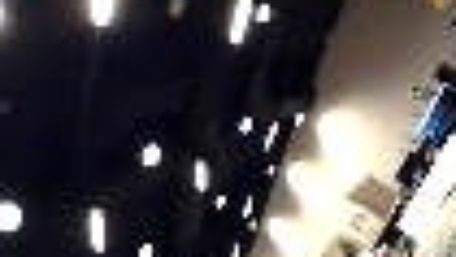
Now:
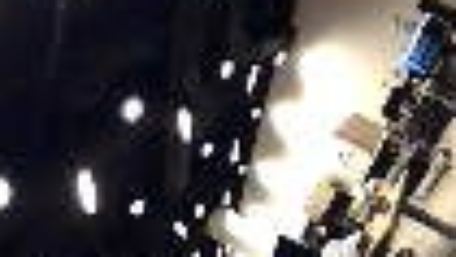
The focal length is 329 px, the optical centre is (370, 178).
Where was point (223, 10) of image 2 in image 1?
[247, 69]
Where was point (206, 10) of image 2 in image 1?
[231, 67]
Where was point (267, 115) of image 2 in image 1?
[282, 173]
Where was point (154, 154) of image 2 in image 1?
[167, 201]
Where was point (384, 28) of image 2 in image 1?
[402, 98]
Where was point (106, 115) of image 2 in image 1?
[125, 157]
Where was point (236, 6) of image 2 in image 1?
[260, 66]
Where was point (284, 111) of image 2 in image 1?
[299, 170]
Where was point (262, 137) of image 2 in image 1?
[276, 194]
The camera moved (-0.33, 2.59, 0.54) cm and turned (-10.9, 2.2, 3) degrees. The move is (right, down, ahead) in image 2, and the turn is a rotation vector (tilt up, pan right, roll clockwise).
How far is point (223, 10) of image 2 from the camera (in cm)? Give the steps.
In image 1: (247, 69)
Lens distortion: too large to triangulate
Estimated depth ≈ 434.7 cm
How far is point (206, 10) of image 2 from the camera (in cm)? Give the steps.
In image 1: (231, 67)
Lens distortion: too large to triangulate
Estimated depth ≈ 404.7 cm
